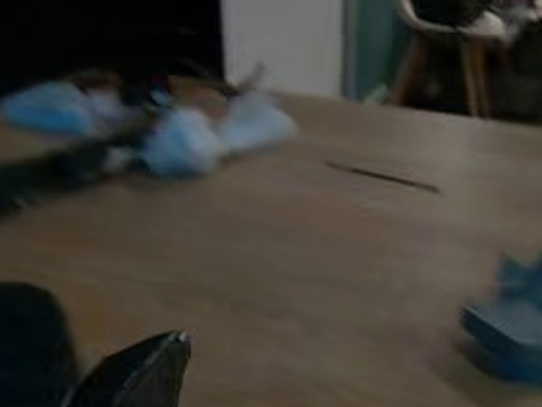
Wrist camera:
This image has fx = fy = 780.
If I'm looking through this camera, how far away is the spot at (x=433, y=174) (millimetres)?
Approximately 590 millimetres.
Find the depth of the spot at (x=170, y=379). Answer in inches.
About 4.0 inches from the camera.
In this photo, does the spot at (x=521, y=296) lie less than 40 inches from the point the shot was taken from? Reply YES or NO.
YES
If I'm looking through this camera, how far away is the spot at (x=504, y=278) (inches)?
Estimated at 15.6 inches.
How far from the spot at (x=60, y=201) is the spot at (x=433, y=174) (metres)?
0.271 metres or so.
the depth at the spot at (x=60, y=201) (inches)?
Close to 22.0 inches.
